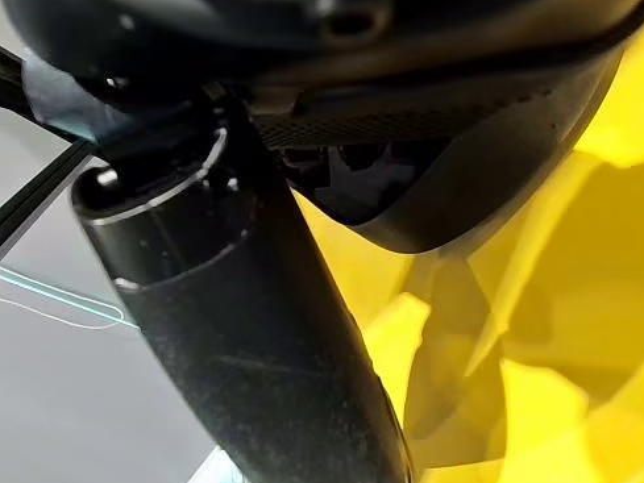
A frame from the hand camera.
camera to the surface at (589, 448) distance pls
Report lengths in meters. 0.106 meters
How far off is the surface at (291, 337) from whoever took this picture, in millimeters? 60 millimeters
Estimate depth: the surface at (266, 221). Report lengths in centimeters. 5.5 centimeters
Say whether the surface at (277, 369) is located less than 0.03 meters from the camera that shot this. no
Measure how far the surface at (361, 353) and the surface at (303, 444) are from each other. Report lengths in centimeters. 1.8 centimeters
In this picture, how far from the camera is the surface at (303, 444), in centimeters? 6.7 centimeters
